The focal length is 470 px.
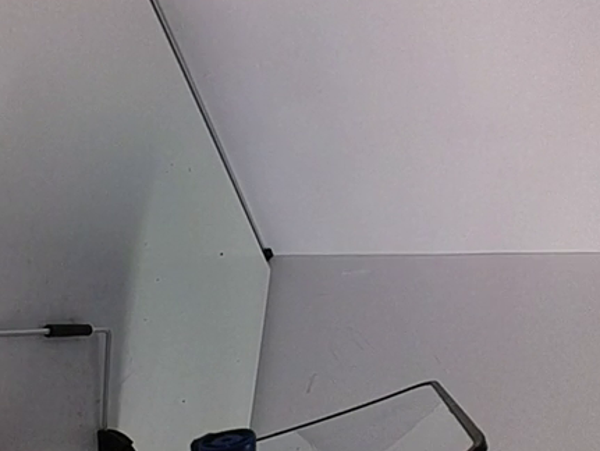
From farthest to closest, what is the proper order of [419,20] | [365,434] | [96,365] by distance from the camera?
[419,20] > [96,365] > [365,434]

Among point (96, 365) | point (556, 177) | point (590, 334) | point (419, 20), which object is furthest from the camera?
point (590, 334)

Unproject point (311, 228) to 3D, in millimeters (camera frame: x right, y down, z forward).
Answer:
(24, 8, 1035)

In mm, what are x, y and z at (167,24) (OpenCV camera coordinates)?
(-173, -279, 595)

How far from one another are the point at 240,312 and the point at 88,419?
1.551ft

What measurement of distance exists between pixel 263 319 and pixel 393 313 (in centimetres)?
28.3

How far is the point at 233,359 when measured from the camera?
0.789 m

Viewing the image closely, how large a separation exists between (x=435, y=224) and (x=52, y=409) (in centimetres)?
83.8

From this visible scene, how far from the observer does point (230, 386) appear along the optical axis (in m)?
0.763

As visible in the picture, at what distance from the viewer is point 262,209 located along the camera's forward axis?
984 millimetres

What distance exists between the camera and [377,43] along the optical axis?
2.076ft

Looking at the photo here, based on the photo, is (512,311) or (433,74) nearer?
(433,74)

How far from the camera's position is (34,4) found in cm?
31.2

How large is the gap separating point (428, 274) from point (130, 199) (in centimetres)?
76.1

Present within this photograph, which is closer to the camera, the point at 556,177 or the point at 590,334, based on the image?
the point at 556,177

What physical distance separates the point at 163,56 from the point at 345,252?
67.8cm

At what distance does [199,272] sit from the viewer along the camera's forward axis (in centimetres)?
65.2

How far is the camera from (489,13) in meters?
0.570

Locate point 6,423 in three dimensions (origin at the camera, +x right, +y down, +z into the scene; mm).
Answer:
(-204, 139, 266)

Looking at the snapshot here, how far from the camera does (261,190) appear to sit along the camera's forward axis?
92.7 cm

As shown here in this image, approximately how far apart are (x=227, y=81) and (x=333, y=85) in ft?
0.531

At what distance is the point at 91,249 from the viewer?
39.4cm

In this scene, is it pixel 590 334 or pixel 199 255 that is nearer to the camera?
pixel 199 255
